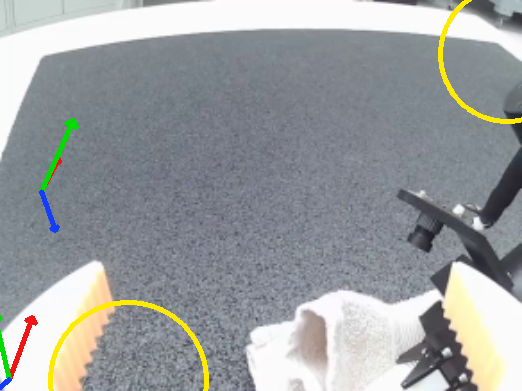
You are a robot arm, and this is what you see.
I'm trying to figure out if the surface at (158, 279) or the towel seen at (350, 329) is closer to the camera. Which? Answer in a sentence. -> Of the surface at (158, 279) and the towel seen at (350, 329), the lower depth value goes to the towel seen at (350, 329).
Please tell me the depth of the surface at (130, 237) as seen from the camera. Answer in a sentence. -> Seen from the camera, the surface at (130, 237) lies at a depth of 35.9 centimeters.
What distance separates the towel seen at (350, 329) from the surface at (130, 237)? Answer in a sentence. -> The direct distance between the towel seen at (350, 329) and the surface at (130, 237) works out to 21.3 centimeters.
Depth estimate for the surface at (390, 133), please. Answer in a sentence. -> The photo places the surface at (390, 133) at a depth of 52.0 centimeters.
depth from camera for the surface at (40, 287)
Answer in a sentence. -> The surface at (40, 287) lies at roughly 30.8 centimeters from the camera.
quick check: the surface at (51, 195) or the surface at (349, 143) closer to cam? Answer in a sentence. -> Measured from the camera, the closer of the surface at (51, 195) and the surface at (349, 143) is the surface at (51, 195).
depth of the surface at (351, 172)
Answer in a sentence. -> The surface at (351, 172) is at a depth of 45.4 centimeters.
